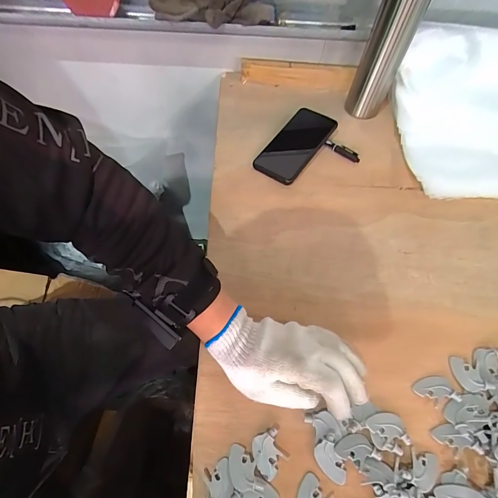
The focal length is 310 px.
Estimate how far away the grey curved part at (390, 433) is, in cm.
34.1
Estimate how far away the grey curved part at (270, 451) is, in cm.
33.0
